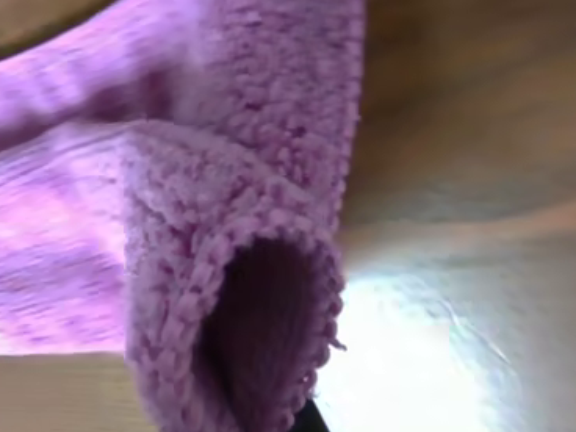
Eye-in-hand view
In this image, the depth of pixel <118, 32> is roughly 16.2 cm.
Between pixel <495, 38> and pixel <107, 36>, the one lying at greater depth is pixel <107, 36>.
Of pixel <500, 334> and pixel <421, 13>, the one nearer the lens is pixel <421, 13>.
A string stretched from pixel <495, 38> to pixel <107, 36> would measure 11.9 cm.
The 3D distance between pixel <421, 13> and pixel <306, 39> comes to 3.1 cm.
